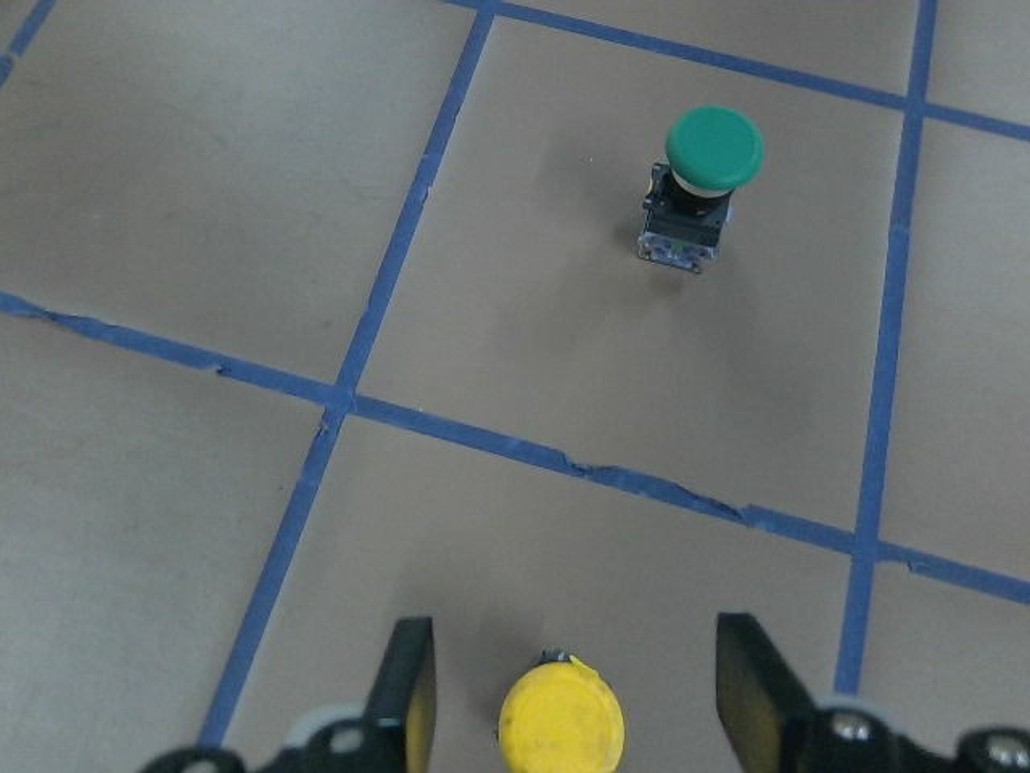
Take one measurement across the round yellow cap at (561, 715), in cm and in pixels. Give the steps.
Real span ≈ 3.7 cm
Edge pixels: (501, 715), (622, 715)
Span in pixels = 622 - 501 = 121 px
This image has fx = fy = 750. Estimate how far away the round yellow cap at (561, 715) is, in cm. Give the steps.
Depth = focal length · real span / span in pixels = 750 · 3.7 / 121 = 22.9 cm
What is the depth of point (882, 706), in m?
0.301
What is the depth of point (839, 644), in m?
0.309
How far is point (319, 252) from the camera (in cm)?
36.6
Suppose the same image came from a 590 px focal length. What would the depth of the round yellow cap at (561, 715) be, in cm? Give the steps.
Depth = focal length · real span / span in pixels = 590 · 3.7 / 121 = 18.0 cm
